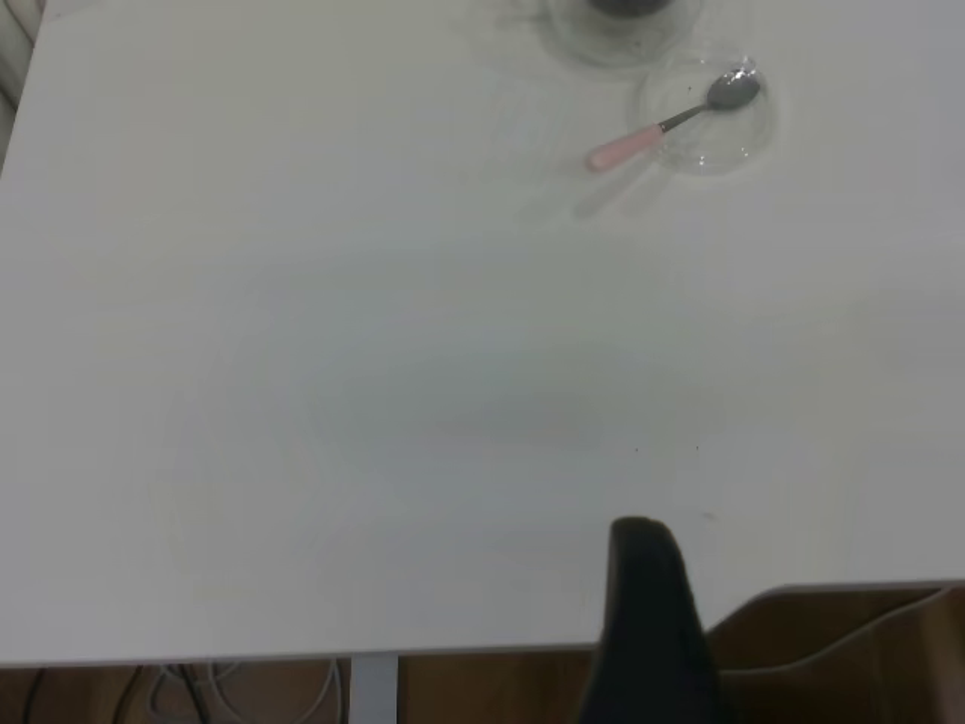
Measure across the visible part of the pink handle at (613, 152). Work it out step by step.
Actual size ≈ 5.2 cm
Endpoints: (587, 166), (661, 129)
Size in pixels = √((661 − 587)² + (166 − 129)²) = 83 px
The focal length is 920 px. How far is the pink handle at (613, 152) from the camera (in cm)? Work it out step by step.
Distance from the camera = focal length × actual size / size in pixels = 920 × 5.2 / 83 = 57.6 cm
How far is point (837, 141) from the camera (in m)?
0.568
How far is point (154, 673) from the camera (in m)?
1.210
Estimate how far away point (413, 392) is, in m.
0.504
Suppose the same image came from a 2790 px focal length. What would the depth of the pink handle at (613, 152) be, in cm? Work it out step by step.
Distance from the camera = focal length × actual size / size in pixels = 2790 × 5.2 / 83 = 174.8 cm
